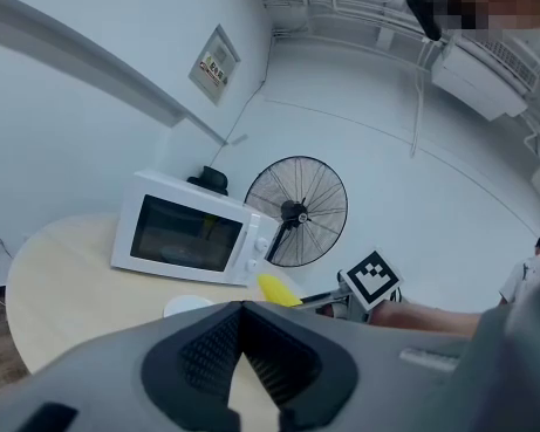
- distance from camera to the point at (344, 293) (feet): 0.8
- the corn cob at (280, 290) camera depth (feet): 1.0
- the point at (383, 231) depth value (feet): 5.2
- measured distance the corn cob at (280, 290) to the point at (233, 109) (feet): 6.2
